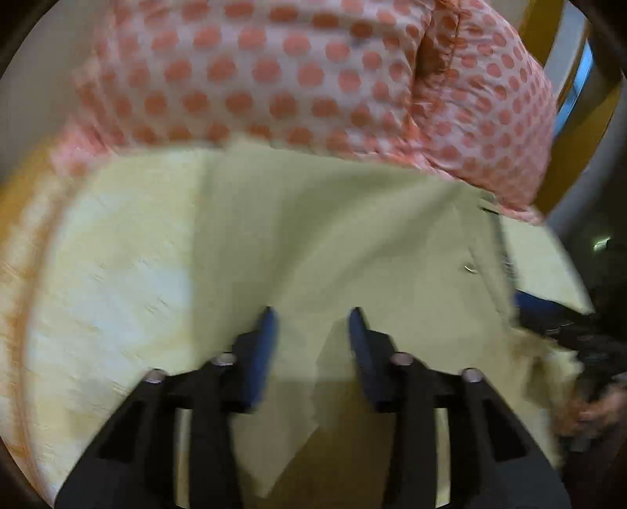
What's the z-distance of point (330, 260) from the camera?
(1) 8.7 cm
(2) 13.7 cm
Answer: 2
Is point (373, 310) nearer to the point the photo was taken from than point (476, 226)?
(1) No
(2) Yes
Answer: 2
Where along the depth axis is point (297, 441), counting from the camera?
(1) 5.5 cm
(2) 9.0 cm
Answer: 2
